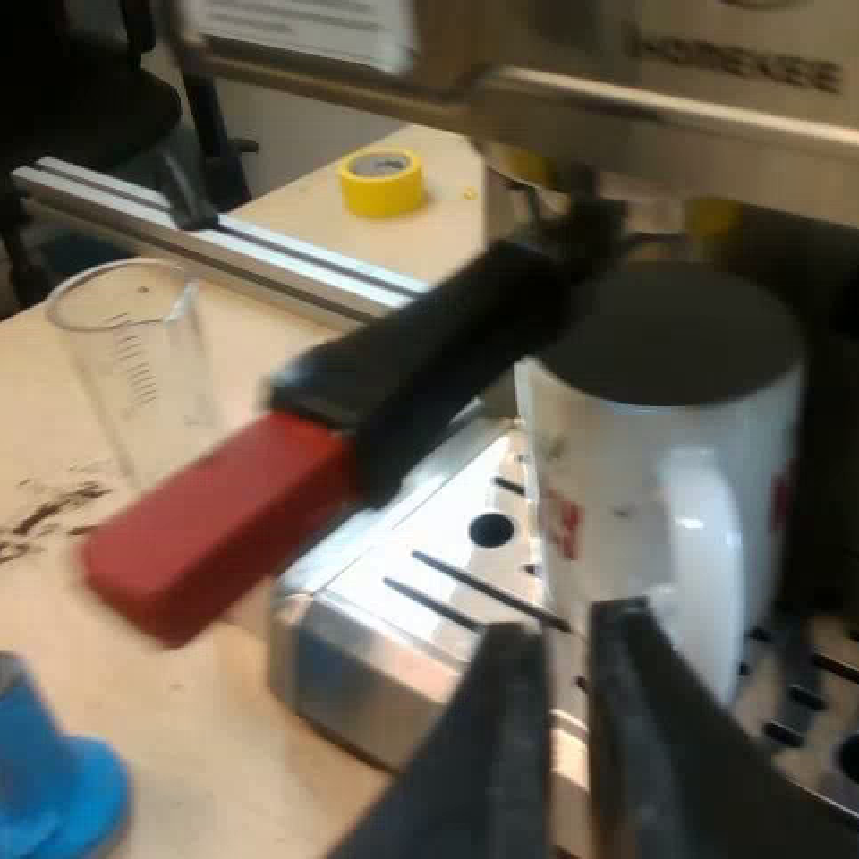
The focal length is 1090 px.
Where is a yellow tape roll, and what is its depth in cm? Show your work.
Pixel: (382, 179)
Opposite edges: (339, 184), (426, 184)
Size in the image = 426 − 339 = 87 px
Physical size ≈ 5.8 cm
Depth = focal length × physical size / size in the image = 1090 × 5.8 / 87 = 72.7 cm
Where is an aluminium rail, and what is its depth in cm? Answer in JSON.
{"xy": [224, 242], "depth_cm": 65.0}
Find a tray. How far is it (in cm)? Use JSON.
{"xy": [430, 618], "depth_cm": 35.7}
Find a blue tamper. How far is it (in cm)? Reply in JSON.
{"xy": [27, 773], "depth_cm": 34.0}
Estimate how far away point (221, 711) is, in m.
0.404
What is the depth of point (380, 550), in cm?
38.4
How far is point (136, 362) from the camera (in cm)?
40.8
